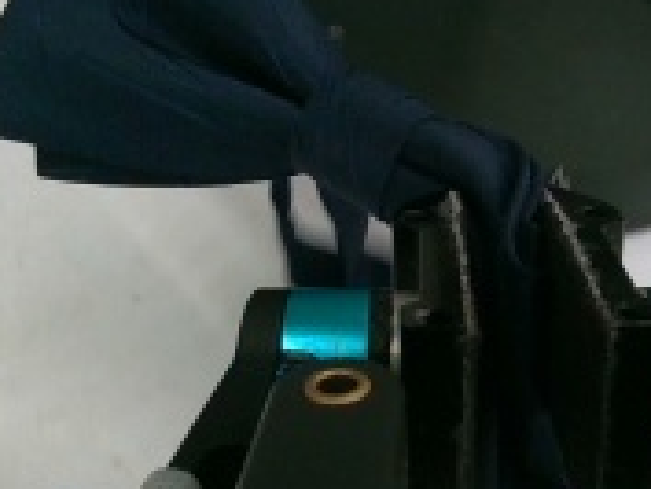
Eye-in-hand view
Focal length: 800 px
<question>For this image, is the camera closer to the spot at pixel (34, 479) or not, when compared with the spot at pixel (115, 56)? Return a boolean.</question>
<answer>false</answer>
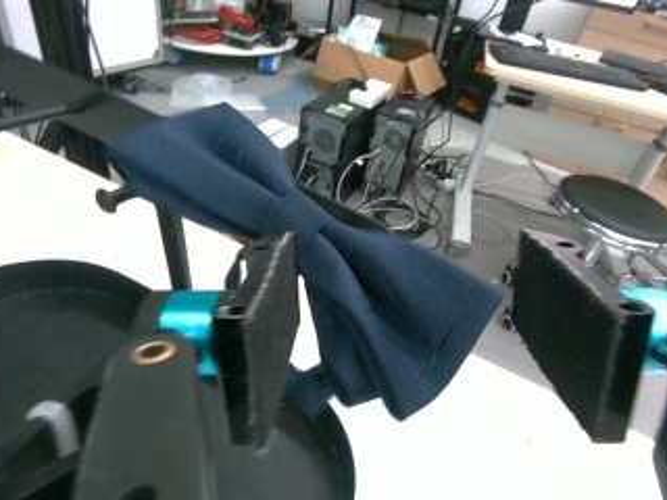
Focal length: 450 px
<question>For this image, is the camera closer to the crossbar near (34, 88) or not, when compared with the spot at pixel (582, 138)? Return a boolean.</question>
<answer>true</answer>
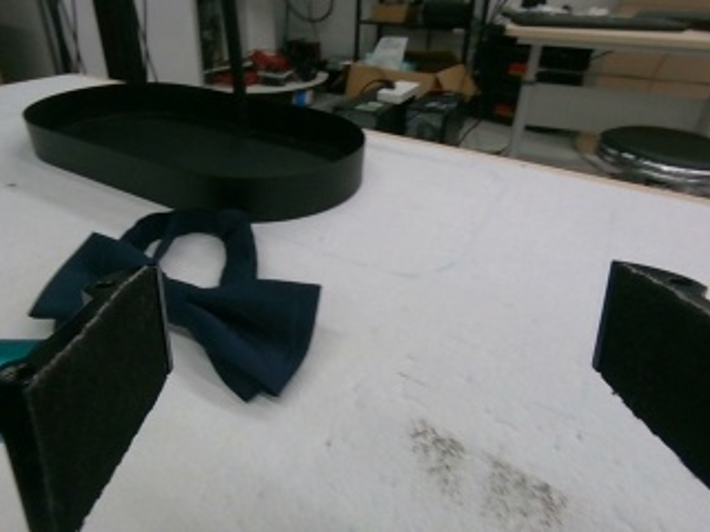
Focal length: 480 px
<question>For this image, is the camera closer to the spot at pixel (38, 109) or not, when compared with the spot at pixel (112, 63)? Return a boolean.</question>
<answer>true</answer>
